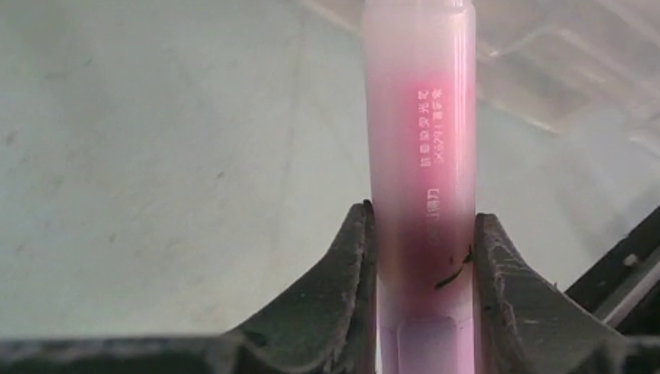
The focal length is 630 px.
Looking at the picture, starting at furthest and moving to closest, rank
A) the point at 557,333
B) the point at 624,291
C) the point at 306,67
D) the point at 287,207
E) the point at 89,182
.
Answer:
the point at 624,291
the point at 306,67
the point at 287,207
the point at 89,182
the point at 557,333

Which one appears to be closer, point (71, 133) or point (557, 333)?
point (557, 333)

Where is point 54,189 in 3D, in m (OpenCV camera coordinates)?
(-0.122, 0.001, 0.309)

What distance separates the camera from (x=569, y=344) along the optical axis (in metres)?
0.072

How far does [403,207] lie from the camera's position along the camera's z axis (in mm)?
134

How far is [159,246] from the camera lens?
318mm

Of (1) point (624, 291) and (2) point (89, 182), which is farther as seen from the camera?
(1) point (624, 291)

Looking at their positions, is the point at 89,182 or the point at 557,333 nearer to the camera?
the point at 557,333

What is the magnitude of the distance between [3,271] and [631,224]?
0.414 m

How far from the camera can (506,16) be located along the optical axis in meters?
0.372

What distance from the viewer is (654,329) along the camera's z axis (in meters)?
0.418

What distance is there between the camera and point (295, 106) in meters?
0.376

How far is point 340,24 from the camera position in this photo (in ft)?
1.341

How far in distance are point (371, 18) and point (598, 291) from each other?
376mm

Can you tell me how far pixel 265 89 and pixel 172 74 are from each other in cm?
5.1

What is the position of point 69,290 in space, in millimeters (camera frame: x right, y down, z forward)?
(-111, 44, 297)

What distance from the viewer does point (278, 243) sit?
34.3 cm

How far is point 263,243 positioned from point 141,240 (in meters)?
0.059

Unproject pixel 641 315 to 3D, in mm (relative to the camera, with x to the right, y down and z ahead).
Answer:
(225, 94, 426)

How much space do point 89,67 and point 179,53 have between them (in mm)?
46

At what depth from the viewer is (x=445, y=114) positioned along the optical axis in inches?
4.95

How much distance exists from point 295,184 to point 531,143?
19.4 centimetres

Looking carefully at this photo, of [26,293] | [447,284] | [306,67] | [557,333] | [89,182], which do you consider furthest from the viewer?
[306,67]
